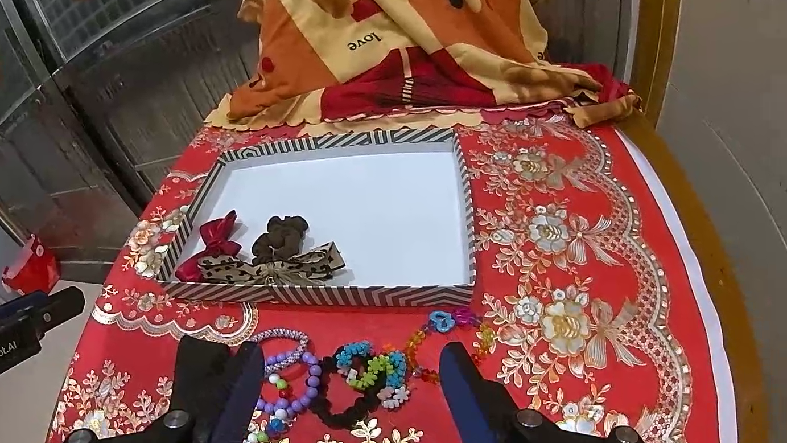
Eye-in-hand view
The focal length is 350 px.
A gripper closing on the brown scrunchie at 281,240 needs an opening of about five centimetres.
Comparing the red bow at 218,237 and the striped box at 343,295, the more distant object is the red bow.
